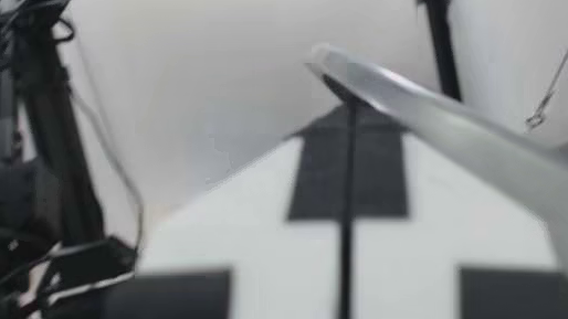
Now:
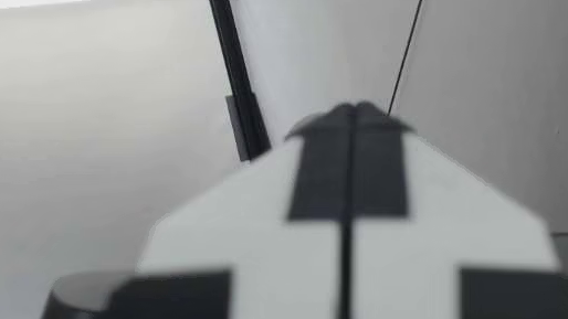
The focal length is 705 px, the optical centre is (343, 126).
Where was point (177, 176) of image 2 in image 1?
[347, 20]
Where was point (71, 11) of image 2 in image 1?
out of view
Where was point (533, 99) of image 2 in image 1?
out of view
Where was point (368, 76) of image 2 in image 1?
out of view
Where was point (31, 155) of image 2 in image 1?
out of view
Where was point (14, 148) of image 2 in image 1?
out of view
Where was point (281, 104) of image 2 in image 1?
out of view
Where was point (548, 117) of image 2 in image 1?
out of view
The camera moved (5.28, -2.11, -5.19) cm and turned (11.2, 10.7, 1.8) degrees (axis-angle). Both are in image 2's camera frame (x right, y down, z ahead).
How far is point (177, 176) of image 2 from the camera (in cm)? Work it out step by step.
In image 1: (347, 20)
Lens distortion: small
Corrected for the turn = (347, 20) rotated by (-11.2, -10.7, -1.8) degrees = (213, 160)
Shift in x = 213 - 177 = 36 px
Pixels from centre = 213 - 343 = -130 px
Depth = (focal length · move right - pixels from centre · move ahead) / shift = (705 · 5.28 - (-130) · (-5.19)) / 36 = (3722.4 - 674.7) / 36 = 3047.7 / 36 = 84.7 cm
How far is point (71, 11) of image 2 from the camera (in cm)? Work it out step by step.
In image 1: out of view, so can't triangulate
Depth by eye ≈ 81.3 cm
